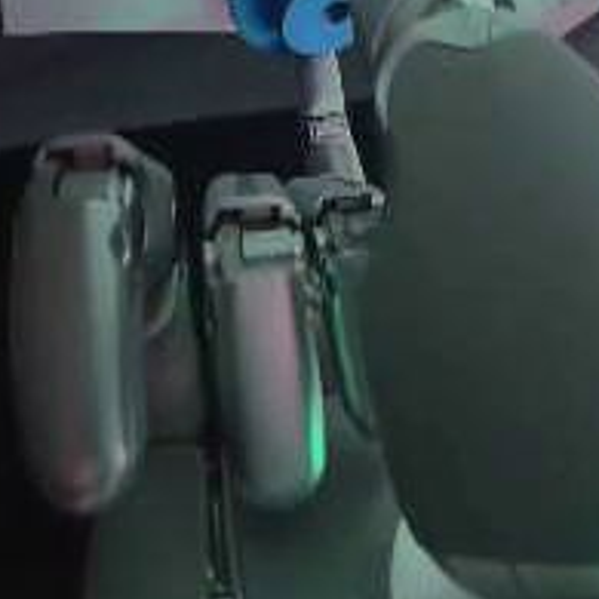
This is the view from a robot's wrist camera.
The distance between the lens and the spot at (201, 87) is 20.3 centimeters.
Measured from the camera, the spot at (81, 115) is 18.4 centimeters away.
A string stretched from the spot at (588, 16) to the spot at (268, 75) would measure 28.0 centimeters.
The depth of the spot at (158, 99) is 20.0 centimeters.
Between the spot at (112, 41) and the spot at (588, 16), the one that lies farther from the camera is the spot at (588, 16).
